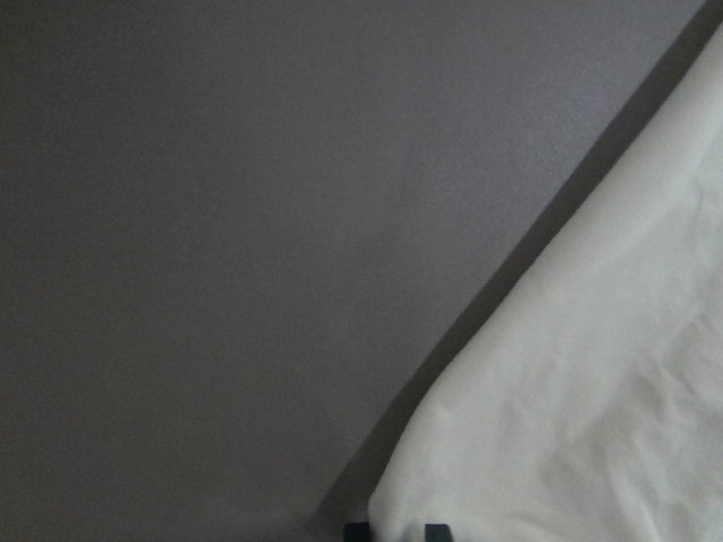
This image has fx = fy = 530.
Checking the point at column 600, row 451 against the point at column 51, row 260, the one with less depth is the point at column 51, row 260.
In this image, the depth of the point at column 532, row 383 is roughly 17.9 cm.
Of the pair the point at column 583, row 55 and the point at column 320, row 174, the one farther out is the point at column 583, row 55.
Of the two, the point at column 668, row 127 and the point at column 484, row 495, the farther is the point at column 668, row 127.
